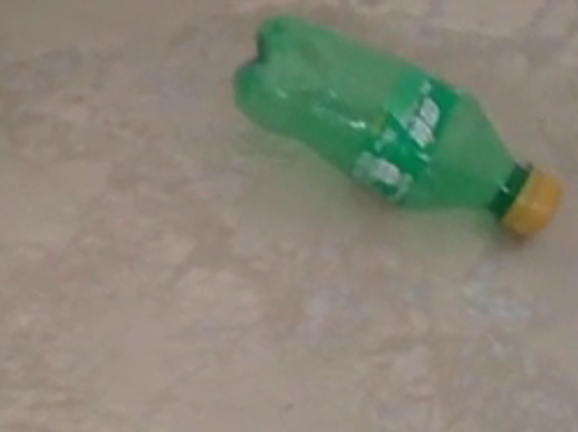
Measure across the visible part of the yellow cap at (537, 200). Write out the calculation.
True size ≈ 3.2 cm
Edges: (516, 235), (553, 176)
Size in the image = sqrt((553 - 516)^2 + (235 - 176)^2) = 70 px
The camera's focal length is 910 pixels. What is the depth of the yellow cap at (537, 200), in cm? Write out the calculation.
Depth = focal length * true size / size in the image = 910 * 3.2 / 70 = 41.6 cm
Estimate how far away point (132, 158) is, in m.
0.483
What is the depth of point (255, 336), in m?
0.418
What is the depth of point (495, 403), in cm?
39.0
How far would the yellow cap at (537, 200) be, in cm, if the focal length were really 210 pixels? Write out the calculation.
Depth = focal length * true size / size in the image = 210 * 3.2 / 70 = 9.6 cm
